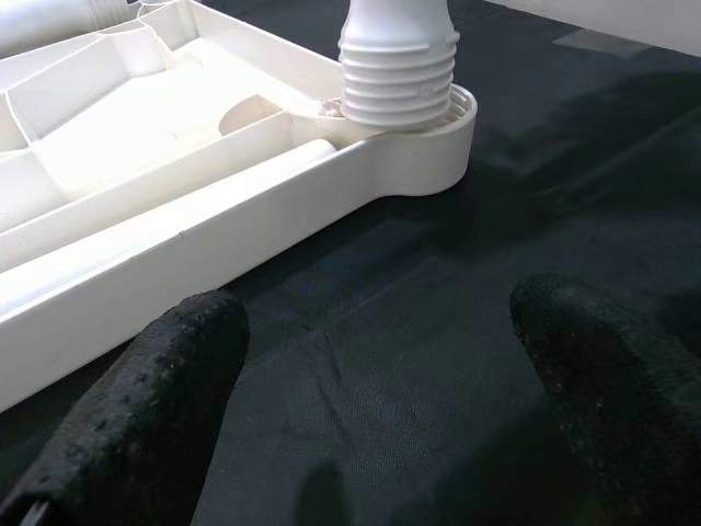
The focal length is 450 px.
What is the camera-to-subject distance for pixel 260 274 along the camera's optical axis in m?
0.22

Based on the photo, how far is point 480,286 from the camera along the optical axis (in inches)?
7.94

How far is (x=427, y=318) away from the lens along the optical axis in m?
0.19

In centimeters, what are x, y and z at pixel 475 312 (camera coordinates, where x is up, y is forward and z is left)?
(-2.2, 19.2, -5.2)

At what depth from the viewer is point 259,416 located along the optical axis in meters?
0.17

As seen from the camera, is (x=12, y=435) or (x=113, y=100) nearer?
(x=12, y=435)

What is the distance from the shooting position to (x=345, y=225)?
23.4 cm

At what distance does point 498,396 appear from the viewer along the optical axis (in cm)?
16.6

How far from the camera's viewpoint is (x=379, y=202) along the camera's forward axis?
0.798 ft

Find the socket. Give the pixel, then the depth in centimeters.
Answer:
(423, 141), 21.6 centimeters

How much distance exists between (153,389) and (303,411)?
11.4 centimetres

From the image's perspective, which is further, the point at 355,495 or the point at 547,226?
the point at 547,226

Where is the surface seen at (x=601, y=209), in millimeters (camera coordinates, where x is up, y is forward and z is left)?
(27, 228, -126)

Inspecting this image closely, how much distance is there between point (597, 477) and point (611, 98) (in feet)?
1.03

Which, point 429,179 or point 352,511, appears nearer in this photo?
point 352,511

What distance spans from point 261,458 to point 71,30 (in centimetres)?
38.2

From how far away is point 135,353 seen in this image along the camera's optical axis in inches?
2.67

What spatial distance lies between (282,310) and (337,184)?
66 mm
